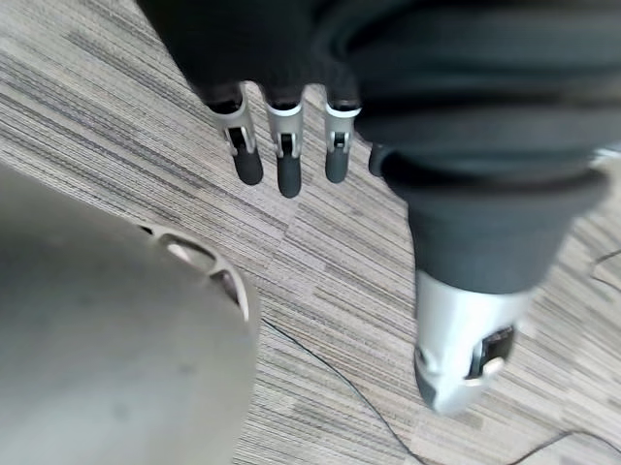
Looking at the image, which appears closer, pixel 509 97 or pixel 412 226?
pixel 509 97

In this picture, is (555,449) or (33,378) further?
(555,449)

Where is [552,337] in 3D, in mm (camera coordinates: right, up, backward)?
(739, -310, -933)

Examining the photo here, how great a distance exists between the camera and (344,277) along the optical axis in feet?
2.24

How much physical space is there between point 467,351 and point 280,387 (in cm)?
59.4

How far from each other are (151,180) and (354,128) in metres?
0.58

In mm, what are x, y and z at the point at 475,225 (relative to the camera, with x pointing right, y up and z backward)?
(34, 3, -64)

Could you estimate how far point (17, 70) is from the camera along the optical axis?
1.622 ft

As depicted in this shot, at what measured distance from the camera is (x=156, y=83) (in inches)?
22.75

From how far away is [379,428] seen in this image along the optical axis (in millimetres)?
672

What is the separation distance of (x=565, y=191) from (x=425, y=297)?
0.152ft

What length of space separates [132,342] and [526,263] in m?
0.10

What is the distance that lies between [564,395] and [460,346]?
1200 millimetres

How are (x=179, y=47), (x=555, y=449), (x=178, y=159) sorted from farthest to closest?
(x=555, y=449) → (x=178, y=159) → (x=179, y=47)

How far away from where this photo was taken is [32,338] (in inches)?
2.74

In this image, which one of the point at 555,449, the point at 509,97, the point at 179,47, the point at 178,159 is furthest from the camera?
the point at 555,449

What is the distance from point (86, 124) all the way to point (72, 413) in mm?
625

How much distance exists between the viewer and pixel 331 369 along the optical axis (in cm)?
64.6

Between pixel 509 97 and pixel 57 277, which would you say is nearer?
pixel 509 97

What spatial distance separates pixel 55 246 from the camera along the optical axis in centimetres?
8.1

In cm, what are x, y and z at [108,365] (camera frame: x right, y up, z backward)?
(-5.5, -3.3, -7.8)

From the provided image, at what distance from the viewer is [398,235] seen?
0.75 meters

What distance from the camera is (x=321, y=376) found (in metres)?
0.64
